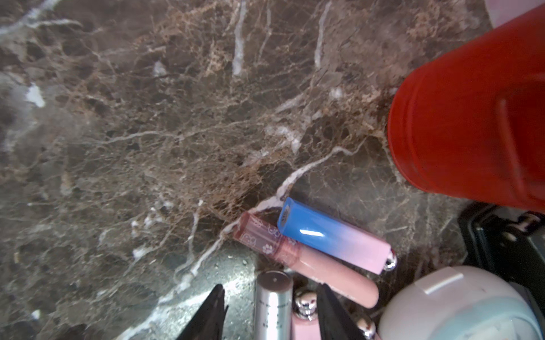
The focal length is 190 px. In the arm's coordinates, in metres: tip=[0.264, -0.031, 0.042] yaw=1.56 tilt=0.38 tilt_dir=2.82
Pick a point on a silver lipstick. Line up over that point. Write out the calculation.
Silver lipstick: pixel (272, 294)
Going straight down, the gripper lands at: (267, 256)
Error right in the picture ≈ 0.002 m
Error up in the picture ≈ -0.019 m
Picture right, in the arm's axes = (cos(yaw), sin(yaw)) = (cos(1.56), sin(1.56)) = (0.011, 1.000)
Picture up, in the arm's axes = (-sin(yaw), cos(yaw)) = (-1.000, 0.011)
Move = error right · picture right + error up · picture up = 0.002 · (0.011, 1.000) + (-0.019) · (-1.000, 0.011) = (0.019, 0.002) m
Goal = tip + move = (0.264, -0.031) + (0.019, 0.002) = (0.283, -0.029) m
Length of the move = √(0.019² + 0.002²) = 0.019 m
Lined up before moving (within 0.02 m)? 0.019 < 0.02, so yes
